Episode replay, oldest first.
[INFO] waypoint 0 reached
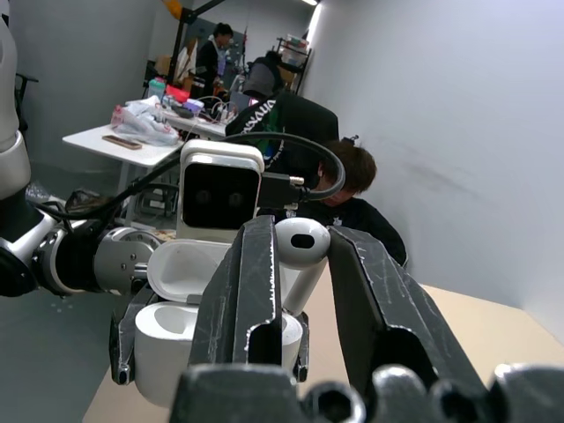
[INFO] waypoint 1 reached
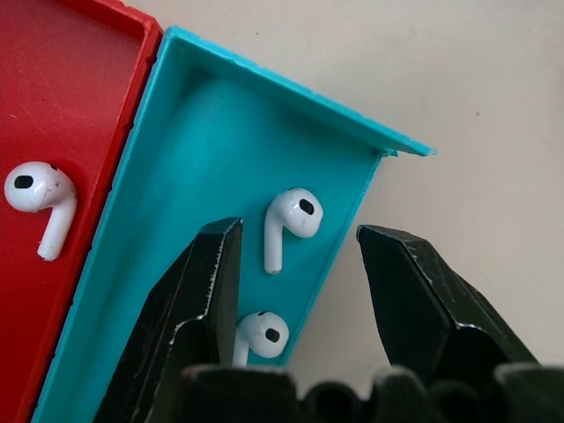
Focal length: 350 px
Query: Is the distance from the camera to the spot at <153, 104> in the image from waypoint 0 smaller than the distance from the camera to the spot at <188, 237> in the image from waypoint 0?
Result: No
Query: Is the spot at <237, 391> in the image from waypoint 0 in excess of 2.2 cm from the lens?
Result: Yes
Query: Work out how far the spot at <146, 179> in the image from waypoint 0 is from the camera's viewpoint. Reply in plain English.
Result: Approximately 26 cm.
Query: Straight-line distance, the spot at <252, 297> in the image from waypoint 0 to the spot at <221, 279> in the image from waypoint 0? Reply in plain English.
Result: I get 1 cm.
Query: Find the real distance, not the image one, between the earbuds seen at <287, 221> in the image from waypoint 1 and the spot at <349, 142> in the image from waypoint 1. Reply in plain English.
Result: Around 3 cm, point to point.
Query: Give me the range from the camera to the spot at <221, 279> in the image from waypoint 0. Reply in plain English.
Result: Approximately 7 cm.
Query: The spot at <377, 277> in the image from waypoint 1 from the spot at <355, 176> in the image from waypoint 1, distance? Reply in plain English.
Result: They're about 4 cm apart.
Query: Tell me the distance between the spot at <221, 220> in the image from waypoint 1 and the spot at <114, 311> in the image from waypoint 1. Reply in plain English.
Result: Approximately 5 cm.
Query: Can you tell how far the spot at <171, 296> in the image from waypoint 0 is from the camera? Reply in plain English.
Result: Roughly 15 cm.
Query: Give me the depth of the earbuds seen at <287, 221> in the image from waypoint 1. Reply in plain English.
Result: Close to 11 cm.
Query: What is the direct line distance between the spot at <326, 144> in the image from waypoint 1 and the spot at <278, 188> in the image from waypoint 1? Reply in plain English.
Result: I get 2 cm.
